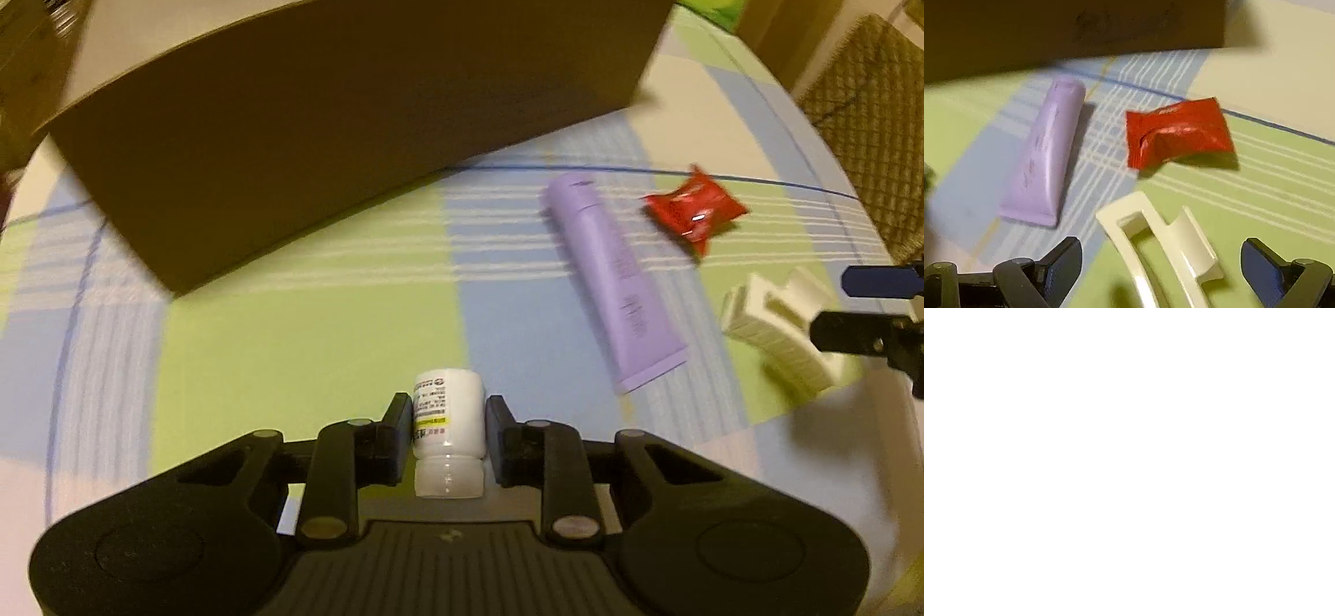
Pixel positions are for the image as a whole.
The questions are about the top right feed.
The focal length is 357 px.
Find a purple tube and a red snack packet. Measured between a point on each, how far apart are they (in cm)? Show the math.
Purple tube: at (1047, 153), depth ≈ 22.7 cm
Red snack packet: at (1179, 137), depth ≈ 22.4 cm
Offset in the image plane ≈ 8.7 cm
Depth offset = 22.7 - 22.4 = 0.3 cm
Straight-line distance = sqrt(offset in the image plane^2 + depth offset^2) = sqrt(8.7^2 + 0.3^2) = 8.7 cm
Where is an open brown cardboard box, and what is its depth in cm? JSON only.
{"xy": [1047, 19], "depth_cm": 26.5}
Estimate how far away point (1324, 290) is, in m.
0.078
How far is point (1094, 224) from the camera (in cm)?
21.7
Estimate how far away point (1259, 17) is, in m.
0.322
